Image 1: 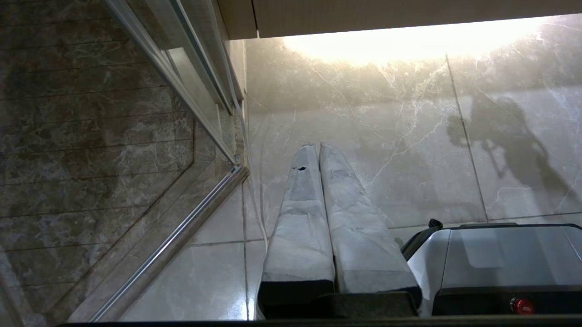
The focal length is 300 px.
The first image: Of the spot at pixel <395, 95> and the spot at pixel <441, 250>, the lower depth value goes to the spot at pixel <441, 250>.
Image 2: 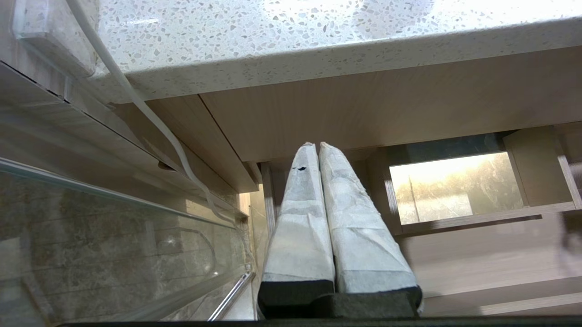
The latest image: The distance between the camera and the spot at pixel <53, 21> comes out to 173 mm.
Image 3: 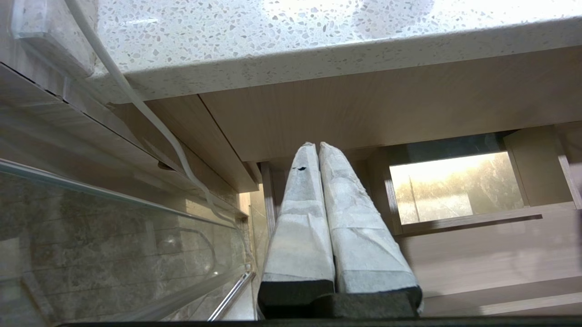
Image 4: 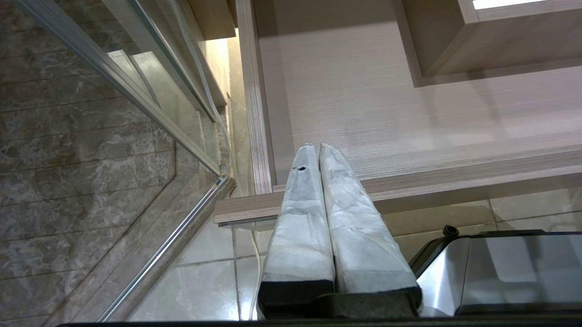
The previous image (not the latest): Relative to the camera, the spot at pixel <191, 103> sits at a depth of 304 mm.
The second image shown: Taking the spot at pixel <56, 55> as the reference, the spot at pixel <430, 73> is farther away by 122 mm.
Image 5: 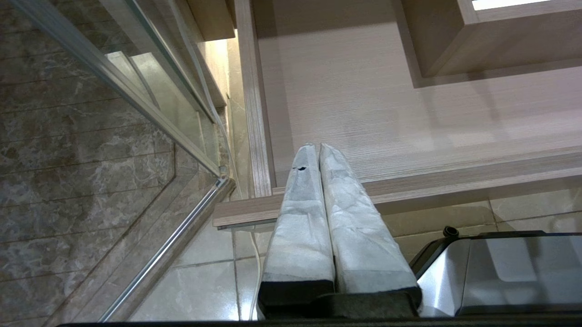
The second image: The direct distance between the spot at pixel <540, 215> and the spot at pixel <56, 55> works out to 991 mm.
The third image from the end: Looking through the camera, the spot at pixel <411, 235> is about 746 mm away.
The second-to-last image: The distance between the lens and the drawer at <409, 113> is 451 mm.
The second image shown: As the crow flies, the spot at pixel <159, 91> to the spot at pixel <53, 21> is 75 mm.
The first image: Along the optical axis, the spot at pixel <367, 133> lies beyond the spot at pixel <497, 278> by 320 mm.
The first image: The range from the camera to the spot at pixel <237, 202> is 722 mm.
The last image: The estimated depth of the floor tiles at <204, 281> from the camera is 626 mm.
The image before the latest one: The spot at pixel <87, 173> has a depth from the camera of 668 mm.
